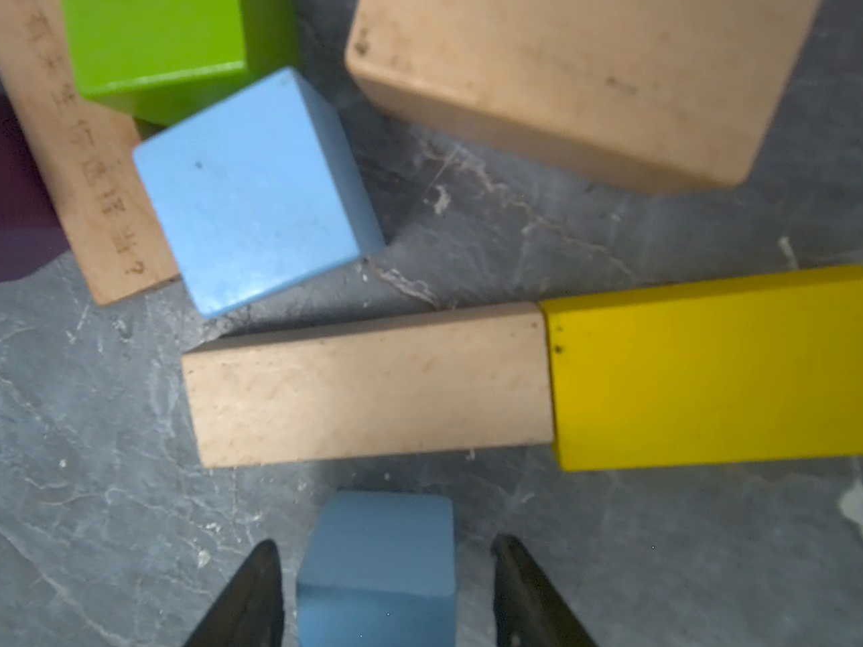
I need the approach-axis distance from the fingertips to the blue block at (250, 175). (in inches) 0.4 inches.
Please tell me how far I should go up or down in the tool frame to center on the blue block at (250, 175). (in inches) Up by 2.9 inches.
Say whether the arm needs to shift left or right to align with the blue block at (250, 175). Left.
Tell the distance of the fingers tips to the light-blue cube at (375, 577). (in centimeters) 1.2 centimeters.
